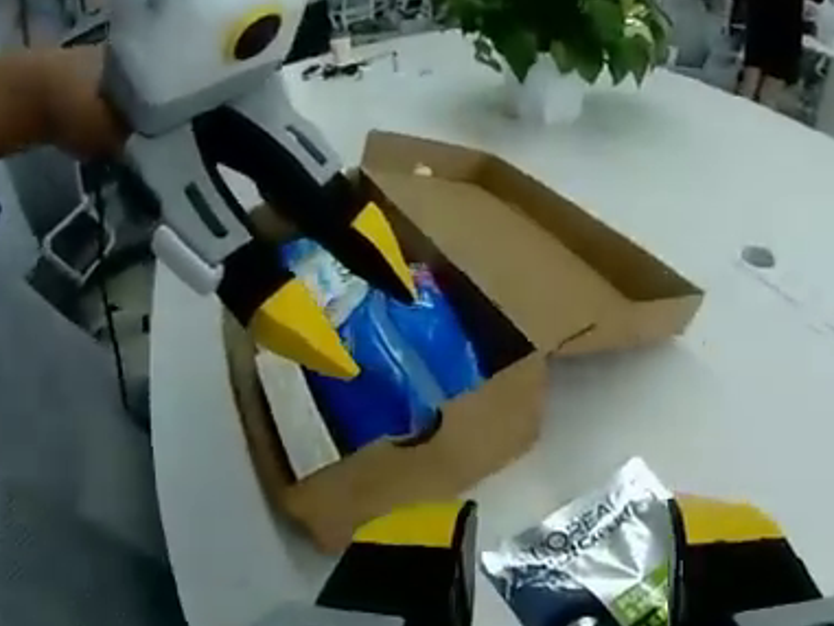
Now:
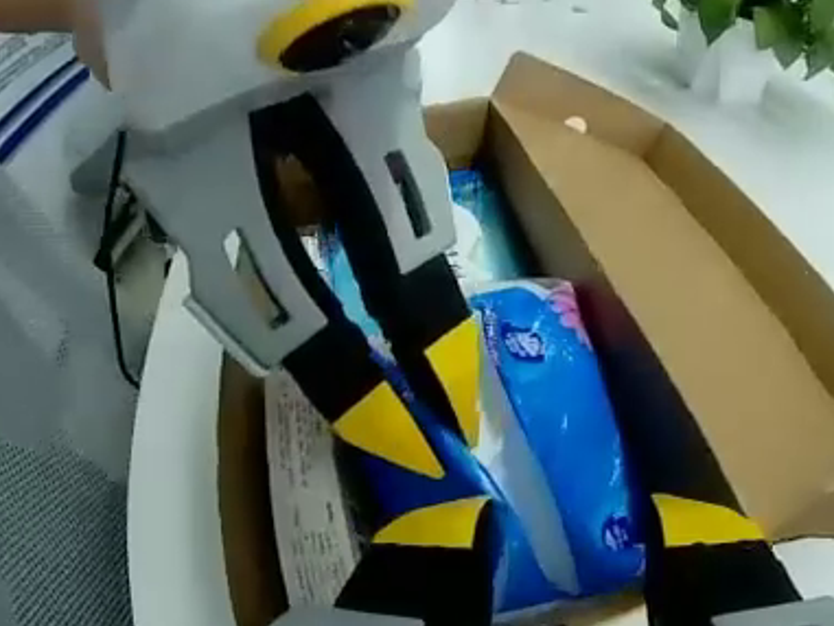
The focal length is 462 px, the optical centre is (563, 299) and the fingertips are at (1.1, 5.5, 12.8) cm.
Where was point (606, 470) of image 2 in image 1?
[468, 364]
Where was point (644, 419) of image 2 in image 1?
[484, 331]
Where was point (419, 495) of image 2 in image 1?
[350, 397]
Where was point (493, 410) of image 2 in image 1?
[390, 334]
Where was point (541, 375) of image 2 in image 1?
[418, 315]
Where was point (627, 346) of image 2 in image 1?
[463, 289]
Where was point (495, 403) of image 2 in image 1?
[390, 331]
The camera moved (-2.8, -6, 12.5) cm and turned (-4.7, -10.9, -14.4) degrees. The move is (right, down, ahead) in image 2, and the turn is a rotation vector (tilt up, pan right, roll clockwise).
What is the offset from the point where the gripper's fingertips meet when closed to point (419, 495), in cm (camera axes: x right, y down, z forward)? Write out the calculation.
In image 1: (350, 397)
Lens distortion: too large to triangulate
Depth ~ 13.9 cm
Right of the camera ~ -4.8 cm
Down from the camera ~ 6.6 cm
From the fingertips = (right, down, depth) - fingertips = (-4.8, 6.6, 13.9) - (1.1, 5.5, 12.8) = (-5.9, 1.1, 1.1) cm
Between the fingers? no
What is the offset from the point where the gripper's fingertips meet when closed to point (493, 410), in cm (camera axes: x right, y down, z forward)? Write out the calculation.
In image 1: (390, 334)
Lens distortion: small
Corrected for the turn = (390, 334) rotated by (4.7, 10.9, 14.4) degrees = (485, 264)
Parallax in y = 264 - 410 = -146 px
Pixels from centre = 264 - 299 = -35 px
Depth = (focal length * move down - pixels from centre * move ahead) / parallax = (462 * (-6) - (-35) * 12.5) / (-146) = (-2772 - (-437.5)) / (-146) = -2334.5 / (-146) = 16.0 cm
Right of the camera ~ -2.5 cm
Down from the camera ~ 4.0 cm
From the fingertips = (right, down, depth) - fingertips = (-2.5, 4.0, 16.0) - (1.1, 5.5, 12.8) = (-3.6, -1.5, 3.2) cm
Between the fingers? no
